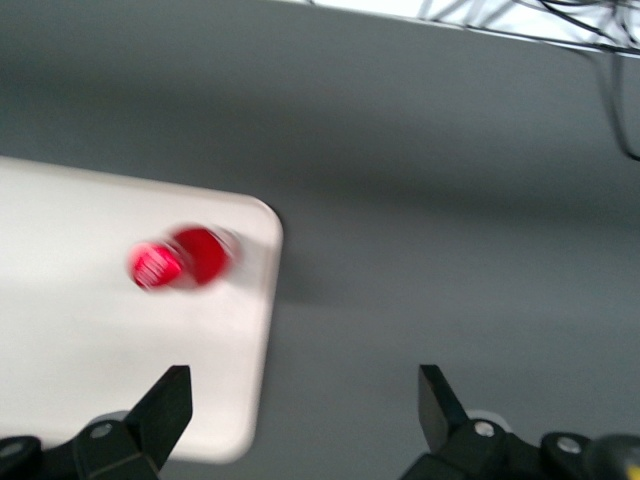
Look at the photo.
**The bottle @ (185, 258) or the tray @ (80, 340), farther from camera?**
tray

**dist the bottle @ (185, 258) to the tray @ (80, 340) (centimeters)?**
22.6

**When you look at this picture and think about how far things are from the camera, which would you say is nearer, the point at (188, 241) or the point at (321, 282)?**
point at (188, 241)

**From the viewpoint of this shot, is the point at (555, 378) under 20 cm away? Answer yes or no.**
No

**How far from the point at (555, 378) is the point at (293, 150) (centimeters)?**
38.5

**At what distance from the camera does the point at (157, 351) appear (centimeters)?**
38.4

